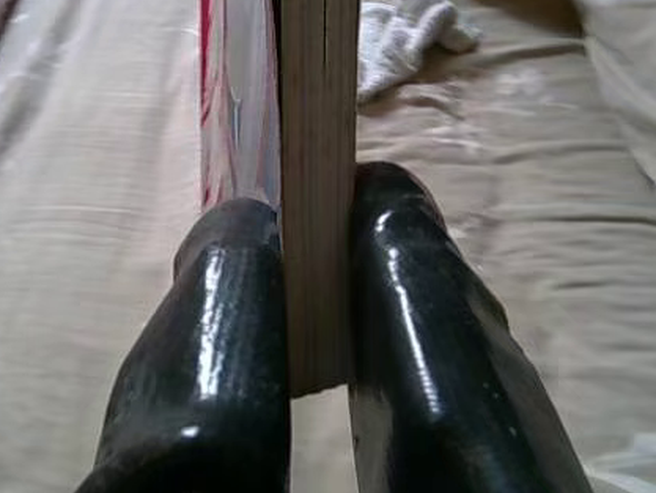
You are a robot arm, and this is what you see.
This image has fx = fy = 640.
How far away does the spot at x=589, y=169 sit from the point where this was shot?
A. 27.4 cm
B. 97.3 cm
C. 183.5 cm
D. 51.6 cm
D. 51.6 cm

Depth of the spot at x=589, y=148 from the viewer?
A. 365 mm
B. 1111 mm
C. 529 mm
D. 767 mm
C. 529 mm

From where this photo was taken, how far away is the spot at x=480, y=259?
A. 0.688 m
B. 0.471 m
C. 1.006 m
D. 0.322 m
B. 0.471 m

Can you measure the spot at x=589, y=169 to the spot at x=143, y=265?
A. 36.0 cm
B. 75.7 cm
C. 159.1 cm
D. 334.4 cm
A. 36.0 cm

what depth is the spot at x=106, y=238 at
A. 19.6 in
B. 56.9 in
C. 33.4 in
A. 19.6 in

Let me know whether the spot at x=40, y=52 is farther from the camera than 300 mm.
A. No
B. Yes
B. Yes

